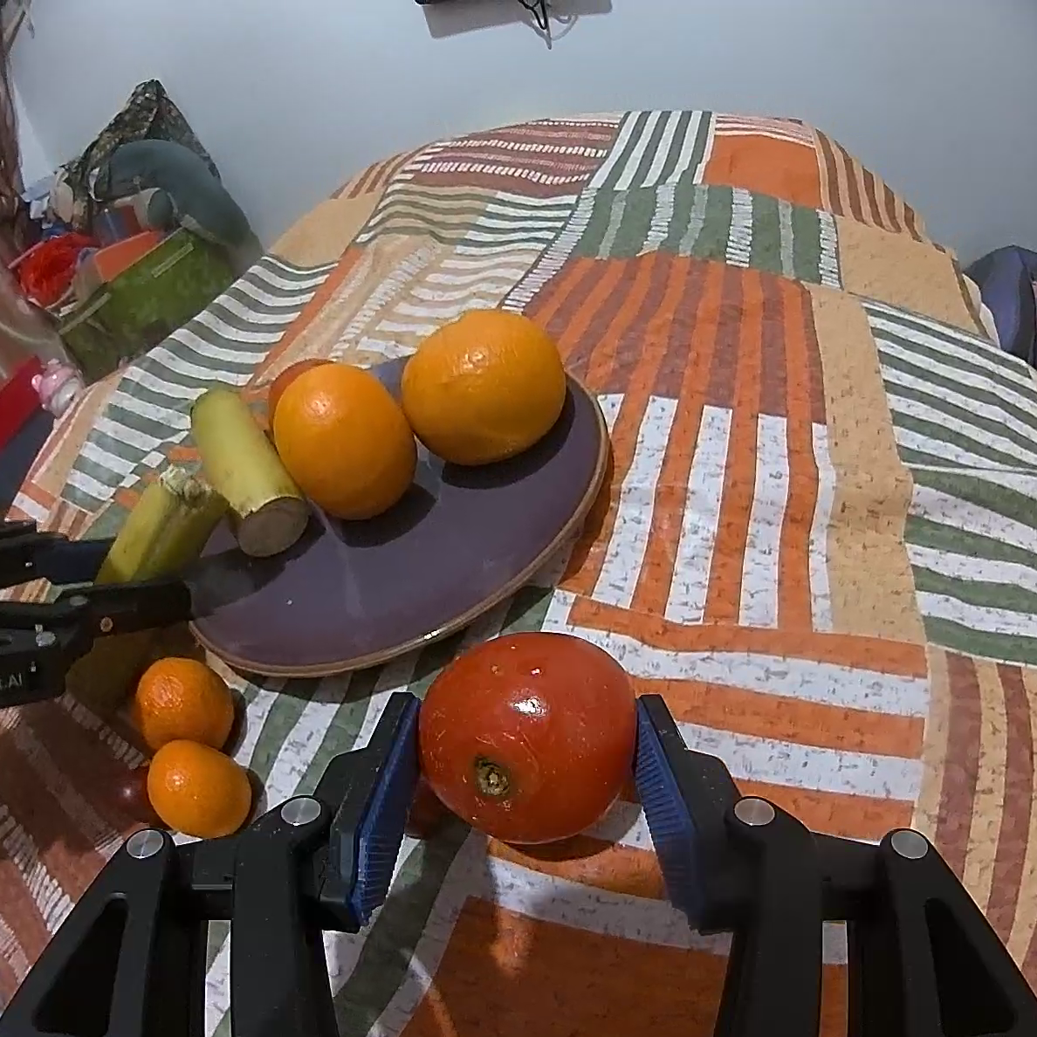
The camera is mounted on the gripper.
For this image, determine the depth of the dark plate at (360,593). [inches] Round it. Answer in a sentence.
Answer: Seen from the camera, the dark plate at (360,593) lies at a depth of 8 inches.
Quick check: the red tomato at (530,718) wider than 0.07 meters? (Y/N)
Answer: N
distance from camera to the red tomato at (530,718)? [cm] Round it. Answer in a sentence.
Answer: The estimated depth of the red tomato at (530,718) from the camera is 10 centimeters.
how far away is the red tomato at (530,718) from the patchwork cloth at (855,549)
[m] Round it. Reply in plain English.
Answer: Straight-line distance, the patchwork cloth at (855,549) to the red tomato at (530,718): 0.14 meters.
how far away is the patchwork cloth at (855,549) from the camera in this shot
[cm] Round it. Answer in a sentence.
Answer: The distance between the lens and the patchwork cloth at (855,549) is 17 centimeters.
